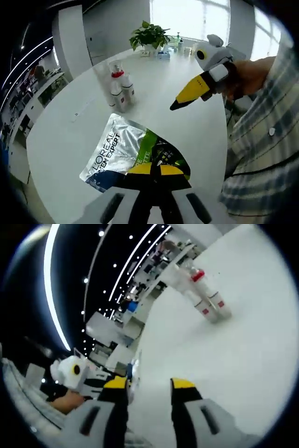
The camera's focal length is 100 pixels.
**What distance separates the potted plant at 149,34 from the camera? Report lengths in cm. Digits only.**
67.0

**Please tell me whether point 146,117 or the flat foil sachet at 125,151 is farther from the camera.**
point 146,117

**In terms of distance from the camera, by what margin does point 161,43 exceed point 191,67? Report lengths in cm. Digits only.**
16.4

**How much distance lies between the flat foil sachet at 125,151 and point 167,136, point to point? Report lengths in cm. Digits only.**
17.2

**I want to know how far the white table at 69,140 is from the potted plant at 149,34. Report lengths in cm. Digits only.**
91.8

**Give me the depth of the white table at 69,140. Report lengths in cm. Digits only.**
27.5

